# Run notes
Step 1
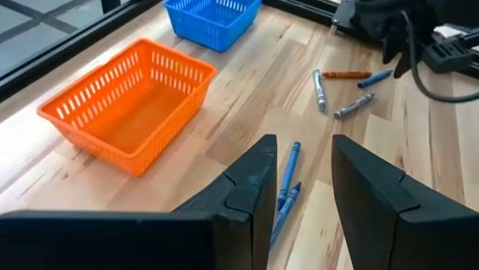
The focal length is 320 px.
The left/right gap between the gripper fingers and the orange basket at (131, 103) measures 19.4 centimeters to the left.
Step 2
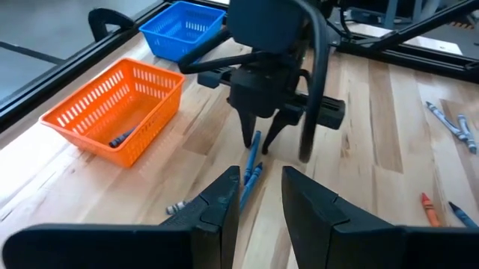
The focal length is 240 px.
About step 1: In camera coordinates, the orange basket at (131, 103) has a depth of 39.2 centimeters.
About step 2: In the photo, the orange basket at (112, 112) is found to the left of the gripper.
